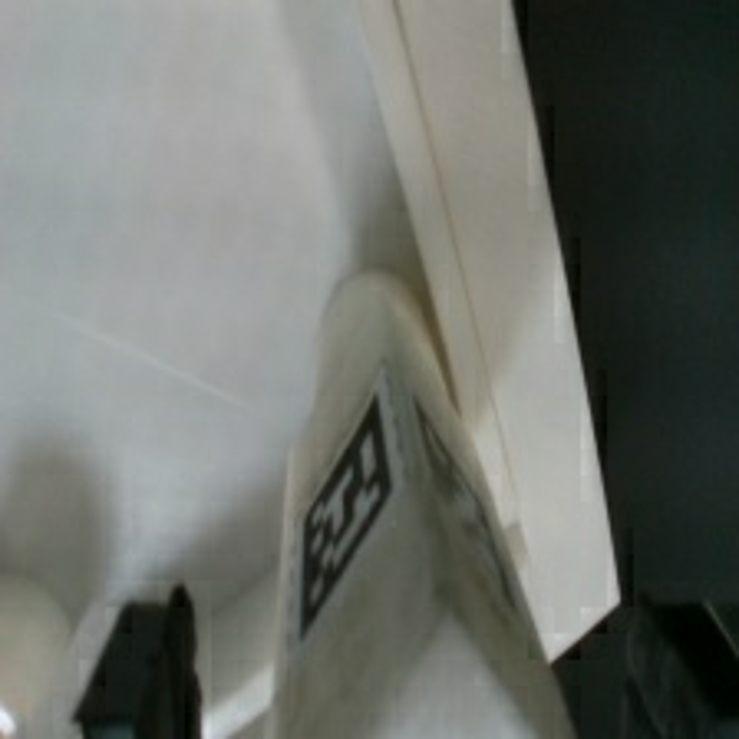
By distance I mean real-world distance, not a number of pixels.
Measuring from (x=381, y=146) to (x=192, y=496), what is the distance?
0.076 meters

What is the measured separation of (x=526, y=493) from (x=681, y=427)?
0.218 ft

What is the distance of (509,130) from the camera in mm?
109

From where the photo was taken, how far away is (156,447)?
0.145 meters

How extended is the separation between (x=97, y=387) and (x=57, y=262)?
0.067 feet

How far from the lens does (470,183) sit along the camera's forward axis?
0.111m

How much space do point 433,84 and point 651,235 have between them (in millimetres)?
79

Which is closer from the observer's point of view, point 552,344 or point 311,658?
point 311,658

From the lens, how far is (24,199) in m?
0.128

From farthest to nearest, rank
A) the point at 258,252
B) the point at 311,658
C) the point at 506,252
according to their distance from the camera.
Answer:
the point at 258,252 → the point at 506,252 → the point at 311,658

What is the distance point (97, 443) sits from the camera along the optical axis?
0.143 m

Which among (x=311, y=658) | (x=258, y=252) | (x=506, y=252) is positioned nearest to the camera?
(x=311, y=658)

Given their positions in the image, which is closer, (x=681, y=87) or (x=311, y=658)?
(x=311, y=658)

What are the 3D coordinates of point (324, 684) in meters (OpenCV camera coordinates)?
(-0.006, 0.023, 0.067)

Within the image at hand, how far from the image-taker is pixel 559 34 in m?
0.134

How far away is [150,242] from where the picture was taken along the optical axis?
13.3 centimetres

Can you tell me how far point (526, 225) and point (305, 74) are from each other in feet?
0.187

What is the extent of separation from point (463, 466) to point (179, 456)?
85 millimetres

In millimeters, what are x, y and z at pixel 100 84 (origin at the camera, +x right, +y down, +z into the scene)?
(-65, -37, 124)

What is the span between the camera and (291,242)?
0.136 metres

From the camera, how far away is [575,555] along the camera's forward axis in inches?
5.26

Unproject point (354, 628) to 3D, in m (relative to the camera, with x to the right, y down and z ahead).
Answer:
(-0.003, 0.019, 0.067)
